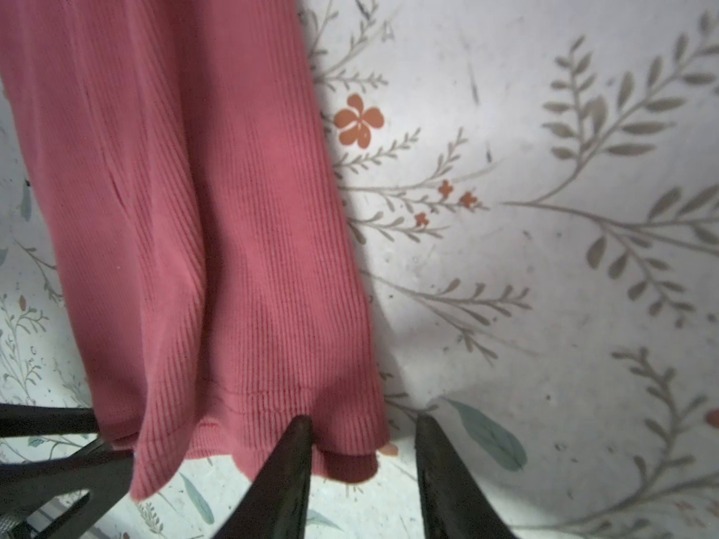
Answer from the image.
How much distance separates the camera from the hem seen at (351, 433) (centimeters)? A rough figure will do. Answer in JSON.
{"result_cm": 10}

checking depth order, pixel (597, 292) or pixel (371, 246) nearer the camera? Answer in JSON.
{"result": "pixel (597, 292)"}

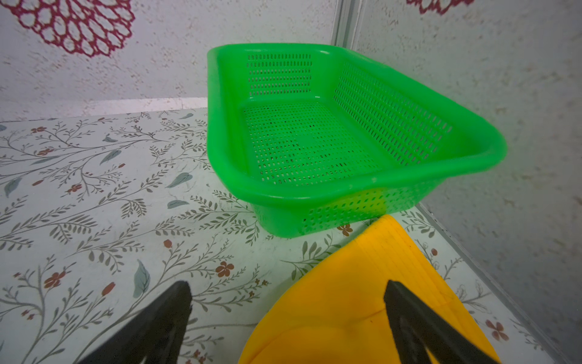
How much distance separates the camera from the yellow cloth seen at (362, 299) (centimeters)? A rough figure will do. Answer in JSON.
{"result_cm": 16}

checking depth order, pixel (299, 67) or pixel (309, 132) nearer the camera? Answer in JSON.
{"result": "pixel (309, 132)"}

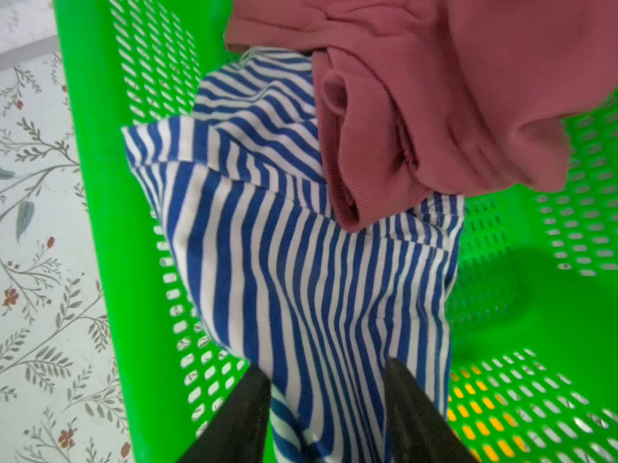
How much distance separates the camera from the green basket seen at (92, 120) (centimeters)? A rough figure will do. Answer in JSON.
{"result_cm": 12}

checking depth order, pixel (523, 204) or pixel (612, 264) nearer the camera? Answer in JSON.
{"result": "pixel (612, 264)"}

